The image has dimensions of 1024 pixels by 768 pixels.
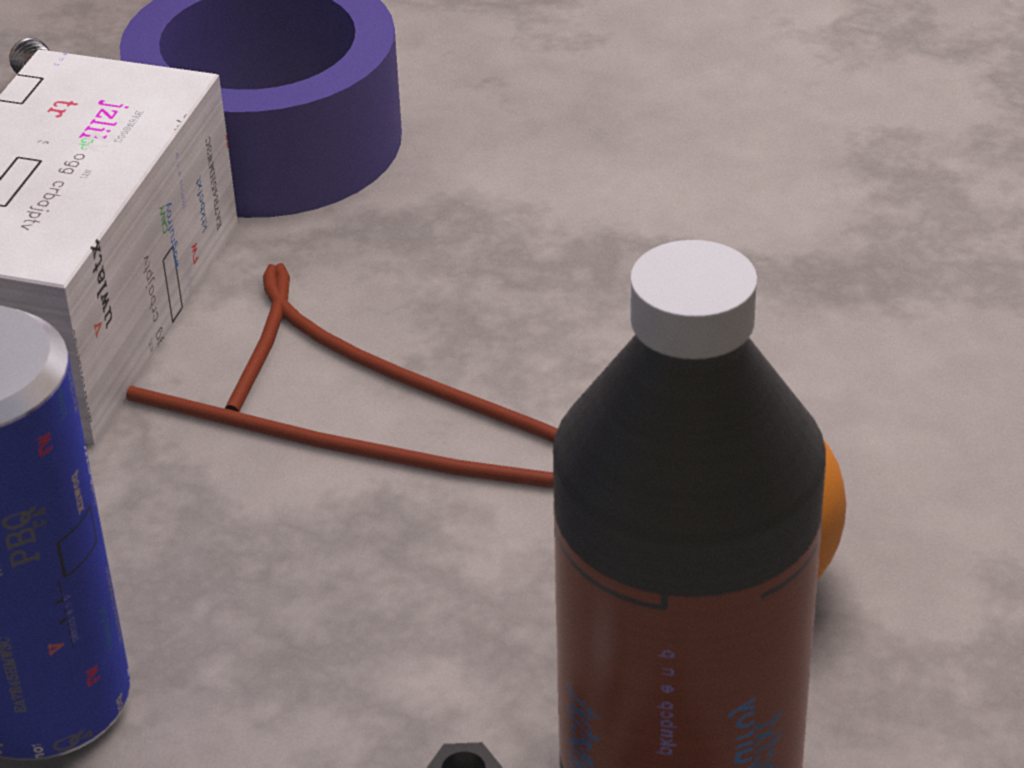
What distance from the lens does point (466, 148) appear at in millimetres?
923

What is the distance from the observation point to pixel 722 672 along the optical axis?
59.4 centimetres

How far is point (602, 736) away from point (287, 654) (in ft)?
0.431

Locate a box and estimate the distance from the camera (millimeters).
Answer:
[110,209], 778 millimeters

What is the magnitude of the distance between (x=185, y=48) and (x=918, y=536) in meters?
0.366

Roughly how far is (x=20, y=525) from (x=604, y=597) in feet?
0.523

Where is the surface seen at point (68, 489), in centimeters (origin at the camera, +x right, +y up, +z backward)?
(-12.0, -2.9, -62.9)

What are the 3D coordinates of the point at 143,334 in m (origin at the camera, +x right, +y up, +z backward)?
(-0.129, 0.017, -0.815)

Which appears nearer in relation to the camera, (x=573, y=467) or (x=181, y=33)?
(x=573, y=467)

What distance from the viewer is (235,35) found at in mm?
941

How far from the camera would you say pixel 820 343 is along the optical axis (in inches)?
32.36

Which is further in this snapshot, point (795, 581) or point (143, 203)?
point (143, 203)

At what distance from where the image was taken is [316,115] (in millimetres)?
869

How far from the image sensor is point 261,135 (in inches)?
34.12

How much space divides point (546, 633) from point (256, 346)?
0.564 ft

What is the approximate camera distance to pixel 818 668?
0.702 meters

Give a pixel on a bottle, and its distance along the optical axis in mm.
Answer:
[686,535], 564 mm

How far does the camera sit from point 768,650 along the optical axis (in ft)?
1.955

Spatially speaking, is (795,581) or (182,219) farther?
(182,219)
